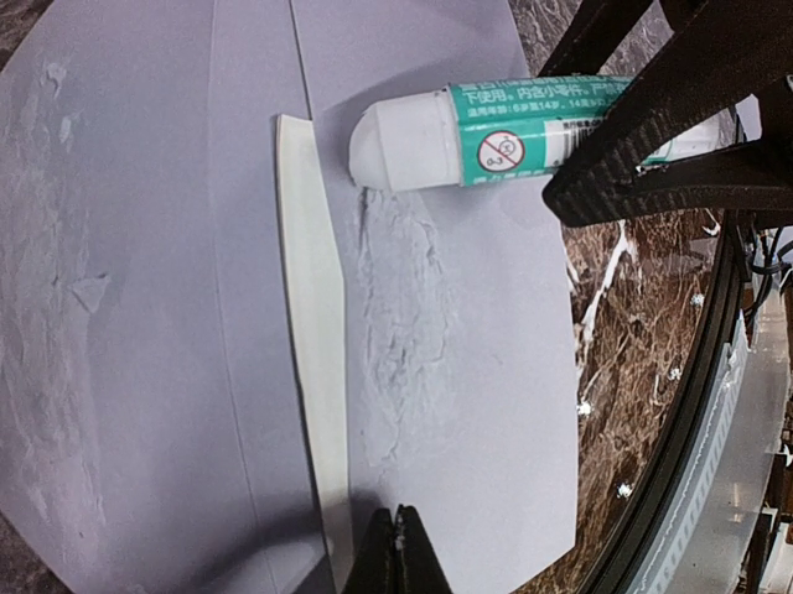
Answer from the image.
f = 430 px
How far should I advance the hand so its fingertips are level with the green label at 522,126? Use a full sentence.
The forward distance from the fingertips along the tool axis to the green label at 522,126 is 0.9 inches.
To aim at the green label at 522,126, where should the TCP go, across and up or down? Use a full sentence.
For a straight-on approach to the green label at 522,126, shift the end effector 1.0 inches to the right and 3.4 inches up.
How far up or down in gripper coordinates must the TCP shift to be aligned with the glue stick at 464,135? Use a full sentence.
The up/down move of the end effector in its own frame that lines it up with the glue stick at 464,135 is 3.3 inches up.
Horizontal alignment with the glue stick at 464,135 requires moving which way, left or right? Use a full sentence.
Aligning the TCP with the glue stick at 464,135 requires a shift to the right.
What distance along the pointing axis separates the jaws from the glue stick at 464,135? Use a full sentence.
The approach depth from the fingertips to the glue stick at 464,135 is about 0.9 inches.
